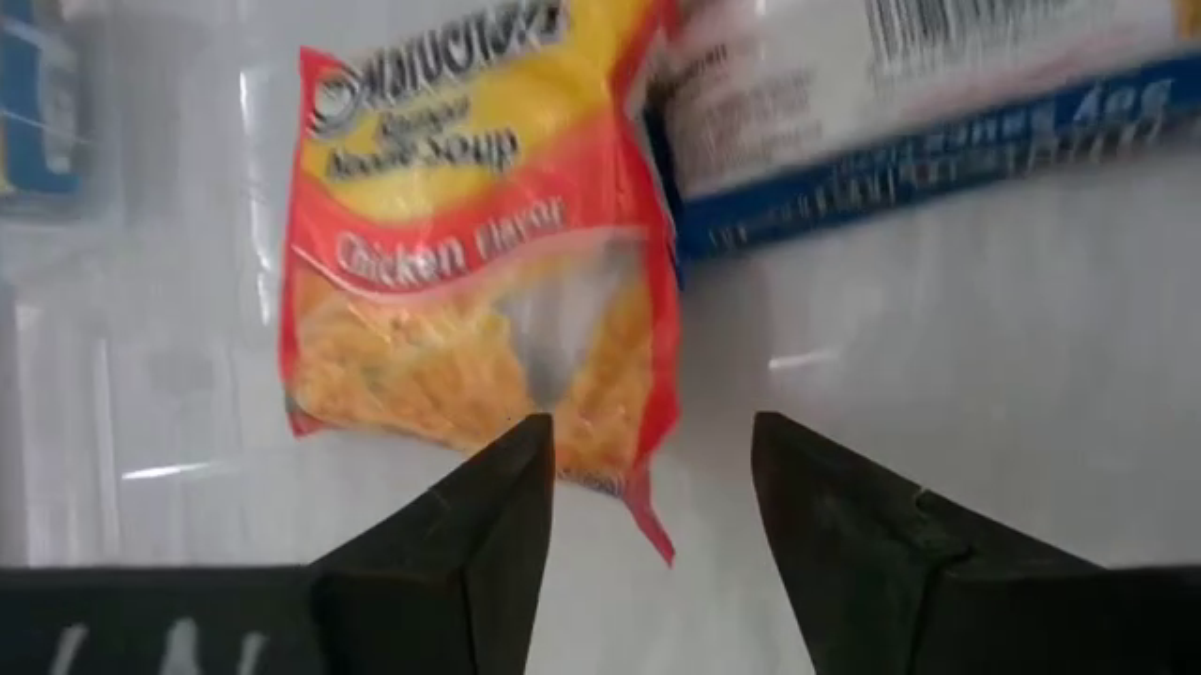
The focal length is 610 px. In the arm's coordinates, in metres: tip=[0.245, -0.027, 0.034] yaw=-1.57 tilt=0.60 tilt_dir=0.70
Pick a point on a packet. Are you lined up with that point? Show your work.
Packet: pixel (481, 312)
Going straight down, the gripper lands at: (666, 448)
Offset right in the image ≈ -0.040 m
Offset up in the image ≈ 0.027 m
Image right, in the arm's axes = (cos(yaw), sin(yaw)) = (cos(-1.57), sin(-1.57)) = (0.001, -1.000)
Image up, in the arm's axes = (-sin(yaw), cos(yaw)) = (1.000, 0.001)
Move = offset right × image right + offset up × image up = -0.040 × (0.001, -1.000) + 0.027 × (1.000, 0.001) = (0.027, 0.040) m
Target = tip + move = (0.245, -0.027) + (0.027, 0.040) = (0.272, 0.013) m
Distance to move = √(0.027² + 0.040²) = 0.048 m
Lined up (within 0.02 m)? 0.048 ≥ 0.02, so no
